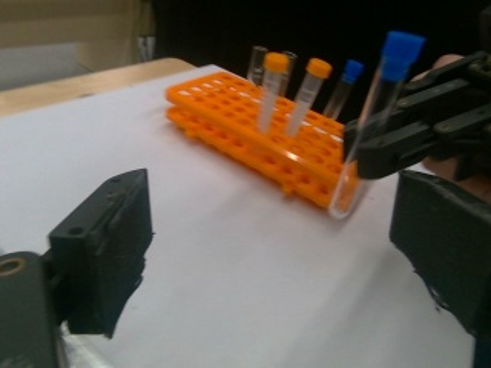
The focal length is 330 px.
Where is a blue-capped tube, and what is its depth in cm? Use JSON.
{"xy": [404, 43], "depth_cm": 15.6}
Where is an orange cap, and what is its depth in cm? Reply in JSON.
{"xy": [318, 66], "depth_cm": 31.7}
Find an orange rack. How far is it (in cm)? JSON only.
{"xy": [214, 111], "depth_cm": 37.9}
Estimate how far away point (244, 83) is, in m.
0.463
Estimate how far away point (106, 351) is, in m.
0.205
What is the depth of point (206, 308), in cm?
24.0
